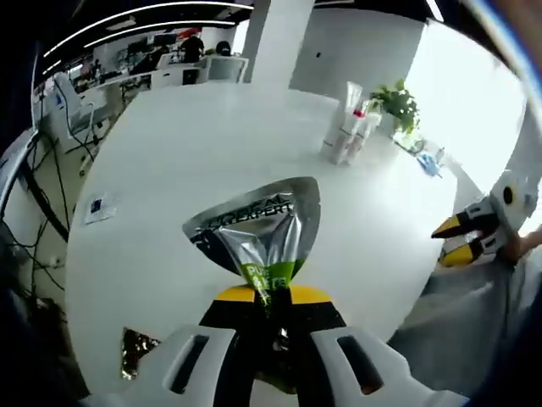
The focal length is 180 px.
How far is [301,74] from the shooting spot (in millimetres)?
2799

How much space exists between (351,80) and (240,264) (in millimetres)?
3159

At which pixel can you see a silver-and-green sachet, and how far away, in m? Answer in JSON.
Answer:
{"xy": [262, 233], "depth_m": 0.105}

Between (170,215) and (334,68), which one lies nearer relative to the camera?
(170,215)

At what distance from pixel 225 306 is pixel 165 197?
20.0 centimetres

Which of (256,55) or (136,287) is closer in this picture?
(136,287)

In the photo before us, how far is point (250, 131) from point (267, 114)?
16.1cm

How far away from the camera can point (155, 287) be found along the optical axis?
0.140 m

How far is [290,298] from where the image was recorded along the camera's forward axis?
8.8cm

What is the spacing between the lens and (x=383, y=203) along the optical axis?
33.1 centimetres

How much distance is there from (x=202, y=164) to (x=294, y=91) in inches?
39.56

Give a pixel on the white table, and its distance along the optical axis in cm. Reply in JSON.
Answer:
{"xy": [178, 161], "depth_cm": 27.7}

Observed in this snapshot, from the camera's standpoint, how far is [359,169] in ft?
1.339

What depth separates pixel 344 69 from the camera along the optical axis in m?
2.179

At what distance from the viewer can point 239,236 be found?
10.4cm

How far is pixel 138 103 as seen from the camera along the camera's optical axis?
0.473m

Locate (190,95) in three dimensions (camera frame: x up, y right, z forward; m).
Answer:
(0.436, -0.337, 0.571)

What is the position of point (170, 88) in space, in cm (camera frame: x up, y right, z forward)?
(56.7, -51.2, 64.1)

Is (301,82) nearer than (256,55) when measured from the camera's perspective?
No
